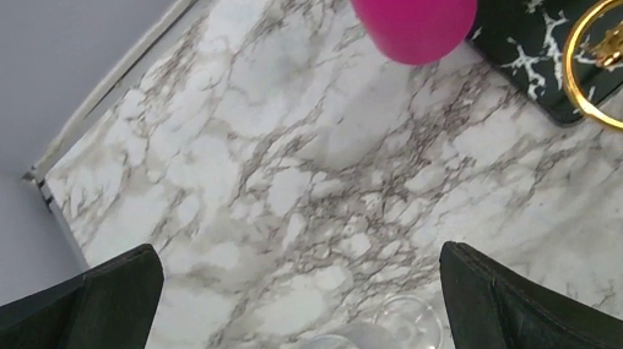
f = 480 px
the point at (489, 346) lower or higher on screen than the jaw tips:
Lower.
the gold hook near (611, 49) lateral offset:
25cm right.
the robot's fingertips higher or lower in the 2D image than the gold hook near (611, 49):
Lower.
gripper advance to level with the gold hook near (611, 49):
26cm.
